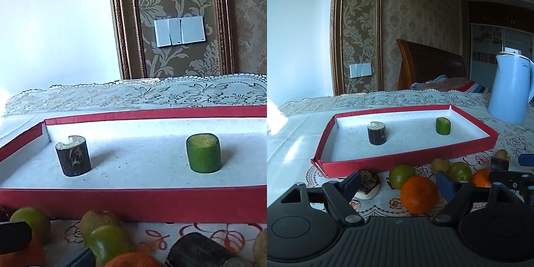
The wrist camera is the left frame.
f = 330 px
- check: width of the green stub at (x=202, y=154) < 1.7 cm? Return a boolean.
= false
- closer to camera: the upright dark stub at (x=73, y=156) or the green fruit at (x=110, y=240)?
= green fruit
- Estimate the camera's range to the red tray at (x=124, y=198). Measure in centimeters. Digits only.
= 23.7
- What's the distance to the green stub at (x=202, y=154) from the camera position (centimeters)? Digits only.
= 30.1
